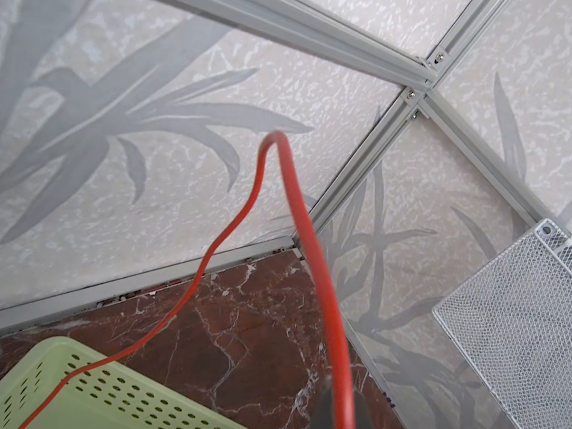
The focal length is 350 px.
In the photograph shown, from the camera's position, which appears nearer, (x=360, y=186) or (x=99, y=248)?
(x=99, y=248)

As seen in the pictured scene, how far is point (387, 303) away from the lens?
0.656 meters

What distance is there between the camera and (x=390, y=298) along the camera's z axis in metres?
0.651

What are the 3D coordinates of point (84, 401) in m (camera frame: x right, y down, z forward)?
(-0.200, 0.178, 0.402)

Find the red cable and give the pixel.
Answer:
(320, 281)

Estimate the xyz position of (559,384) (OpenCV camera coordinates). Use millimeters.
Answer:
(348, 202, 402)

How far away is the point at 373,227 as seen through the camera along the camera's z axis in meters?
0.658

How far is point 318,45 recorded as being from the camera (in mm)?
334

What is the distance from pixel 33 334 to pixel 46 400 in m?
0.074

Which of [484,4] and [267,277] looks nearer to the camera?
[484,4]

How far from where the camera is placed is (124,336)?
466mm

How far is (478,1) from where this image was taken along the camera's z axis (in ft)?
1.507

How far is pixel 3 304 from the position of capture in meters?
0.446

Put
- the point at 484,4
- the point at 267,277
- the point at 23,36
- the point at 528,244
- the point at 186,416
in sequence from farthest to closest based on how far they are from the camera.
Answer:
1. the point at 267,277
2. the point at 484,4
3. the point at 528,244
4. the point at 186,416
5. the point at 23,36

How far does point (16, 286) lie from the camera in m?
0.437

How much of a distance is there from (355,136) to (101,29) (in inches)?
16.01

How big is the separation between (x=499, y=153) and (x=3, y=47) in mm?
548

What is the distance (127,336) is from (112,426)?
9.4cm
